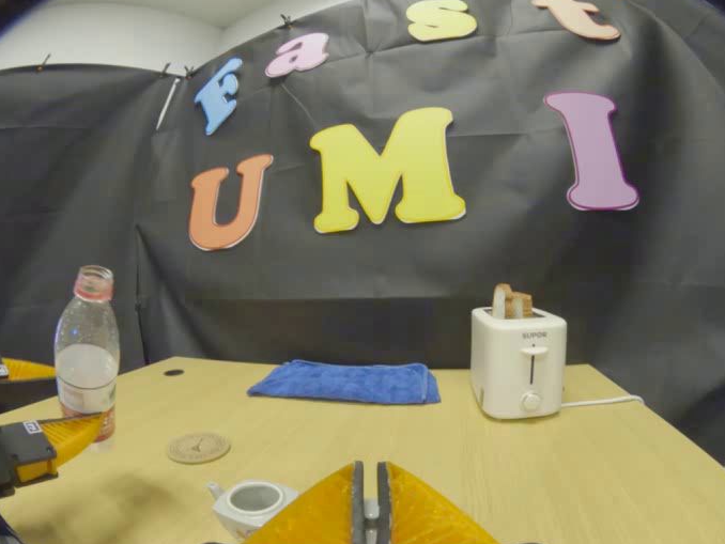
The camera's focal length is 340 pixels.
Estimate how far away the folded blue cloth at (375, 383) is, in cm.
67.4
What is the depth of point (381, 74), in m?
0.68
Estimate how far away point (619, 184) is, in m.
0.48
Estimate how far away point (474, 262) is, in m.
0.65
